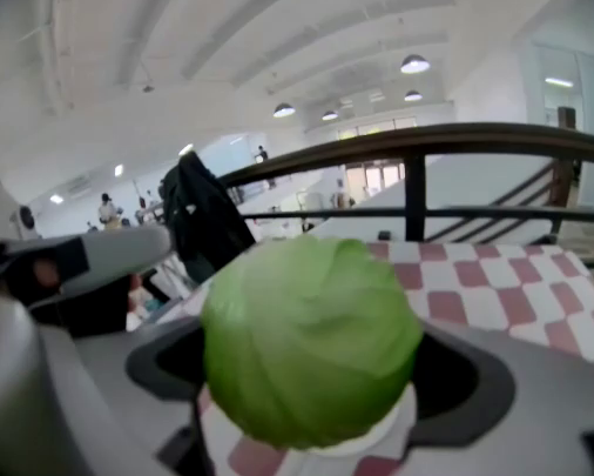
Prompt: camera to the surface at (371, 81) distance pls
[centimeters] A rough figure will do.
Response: 376 centimeters

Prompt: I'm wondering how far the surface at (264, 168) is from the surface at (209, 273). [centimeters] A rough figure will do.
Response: 52 centimeters

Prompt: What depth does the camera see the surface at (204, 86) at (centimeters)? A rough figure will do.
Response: 308 centimeters

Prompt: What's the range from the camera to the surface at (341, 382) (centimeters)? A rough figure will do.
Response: 6 centimeters

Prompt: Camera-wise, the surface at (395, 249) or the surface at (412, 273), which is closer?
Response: the surface at (412, 273)

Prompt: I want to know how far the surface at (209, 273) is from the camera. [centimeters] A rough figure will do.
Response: 76 centimeters

